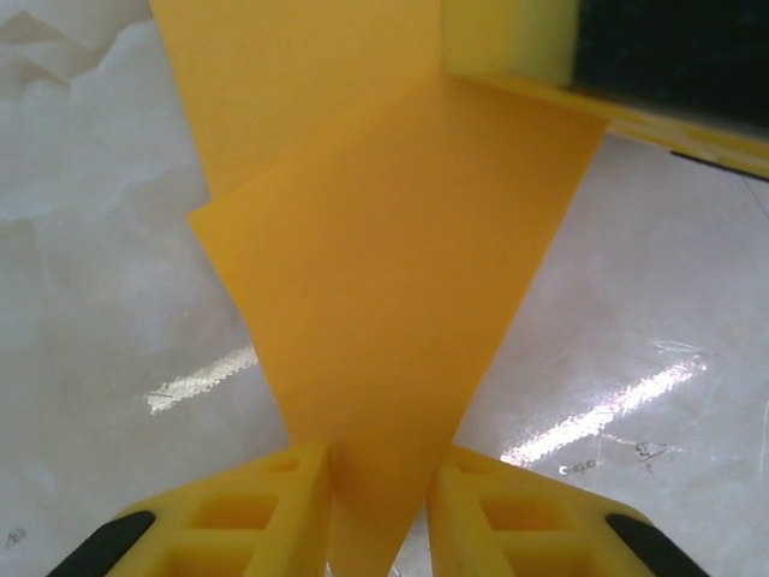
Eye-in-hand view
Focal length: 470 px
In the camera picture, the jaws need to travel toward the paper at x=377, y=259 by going up.
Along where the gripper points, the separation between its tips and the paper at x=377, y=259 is 1.9 centimeters.
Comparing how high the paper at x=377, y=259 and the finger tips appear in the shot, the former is higher.
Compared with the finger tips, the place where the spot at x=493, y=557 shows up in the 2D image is lower.
